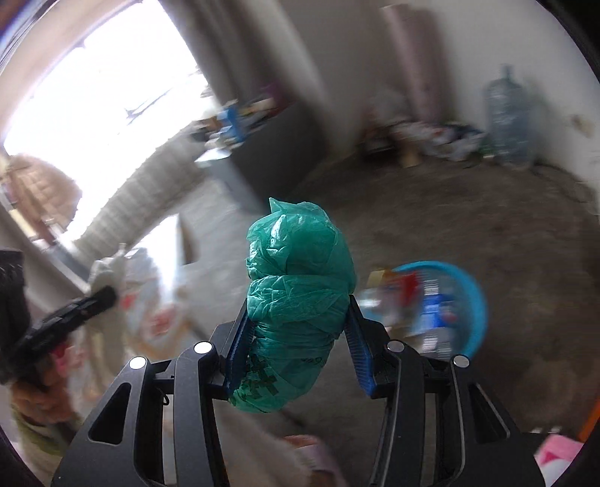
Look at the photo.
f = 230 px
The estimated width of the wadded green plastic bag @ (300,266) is 4.5 cm.
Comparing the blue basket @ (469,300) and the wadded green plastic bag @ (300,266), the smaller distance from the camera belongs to the wadded green plastic bag.
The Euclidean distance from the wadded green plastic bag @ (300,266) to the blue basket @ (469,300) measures 46.2 cm.
